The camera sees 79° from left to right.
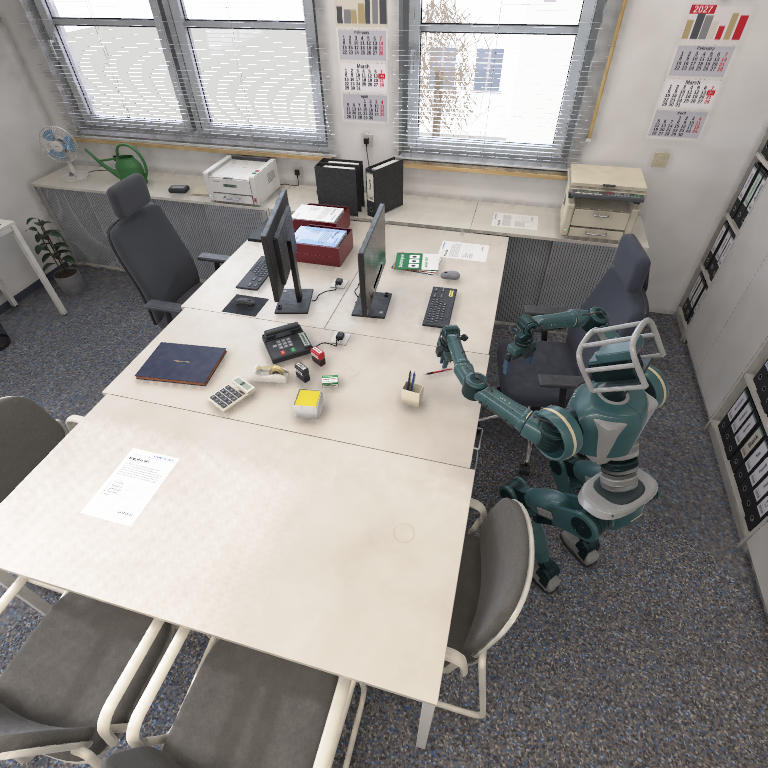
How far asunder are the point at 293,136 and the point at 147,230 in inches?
56.97

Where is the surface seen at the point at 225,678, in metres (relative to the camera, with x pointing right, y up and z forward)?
(-0.501, -0.930, 1.480)

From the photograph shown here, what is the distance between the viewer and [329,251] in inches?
108.59

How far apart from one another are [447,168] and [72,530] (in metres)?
3.00

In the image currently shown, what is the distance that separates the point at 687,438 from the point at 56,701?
314.6cm

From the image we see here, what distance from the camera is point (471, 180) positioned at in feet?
10.91

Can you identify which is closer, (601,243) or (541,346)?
(541,346)

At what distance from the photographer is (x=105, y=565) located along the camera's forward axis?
1.51m

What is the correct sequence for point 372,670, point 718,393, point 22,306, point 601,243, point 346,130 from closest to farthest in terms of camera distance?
point 372,670 → point 718,393 → point 601,243 → point 346,130 → point 22,306

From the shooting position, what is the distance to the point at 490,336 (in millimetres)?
2315

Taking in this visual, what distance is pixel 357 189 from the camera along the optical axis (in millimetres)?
3204

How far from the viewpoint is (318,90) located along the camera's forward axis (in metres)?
3.26

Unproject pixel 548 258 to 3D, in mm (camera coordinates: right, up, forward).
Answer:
(1096, 836, 3122)

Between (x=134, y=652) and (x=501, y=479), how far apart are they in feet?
6.02

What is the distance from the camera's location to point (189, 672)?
1.93 m

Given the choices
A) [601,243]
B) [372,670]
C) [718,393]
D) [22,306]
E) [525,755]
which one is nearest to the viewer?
[372,670]

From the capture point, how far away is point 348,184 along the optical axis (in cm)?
311.8

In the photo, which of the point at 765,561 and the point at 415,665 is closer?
the point at 415,665

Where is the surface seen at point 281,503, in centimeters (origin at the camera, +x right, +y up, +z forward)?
(-36.4, -42.4, 166.3)

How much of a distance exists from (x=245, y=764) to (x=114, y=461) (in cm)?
112.3

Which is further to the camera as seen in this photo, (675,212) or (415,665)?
(675,212)

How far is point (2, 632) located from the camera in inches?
80.72

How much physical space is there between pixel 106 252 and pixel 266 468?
3467 mm
